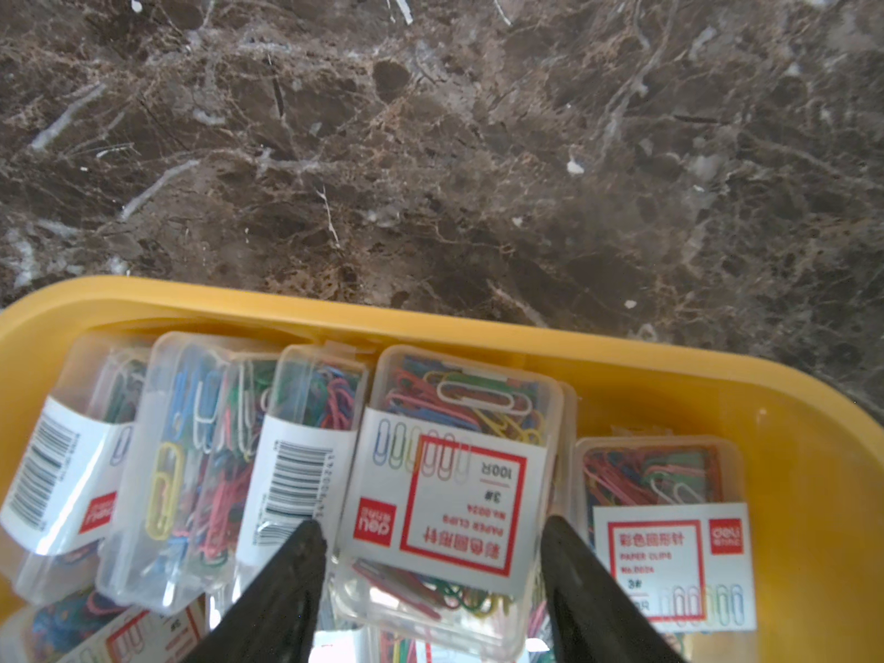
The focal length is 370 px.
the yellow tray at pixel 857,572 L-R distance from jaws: Right: 10.0 centimetres.
